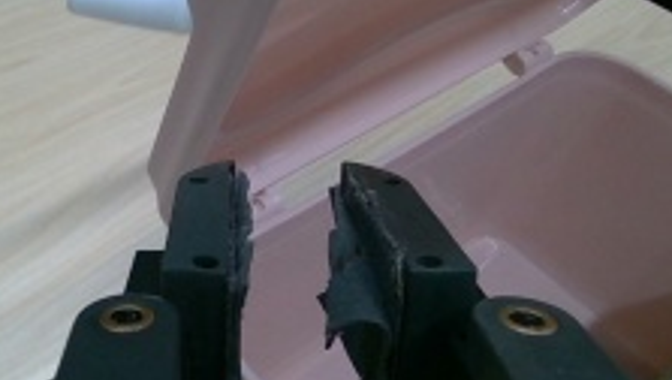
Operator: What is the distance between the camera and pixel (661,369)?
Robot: 34.6 cm.
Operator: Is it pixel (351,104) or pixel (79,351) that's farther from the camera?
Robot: Pixel (351,104).
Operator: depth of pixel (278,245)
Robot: 21.6 cm.
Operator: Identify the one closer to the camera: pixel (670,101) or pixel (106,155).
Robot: Pixel (670,101).
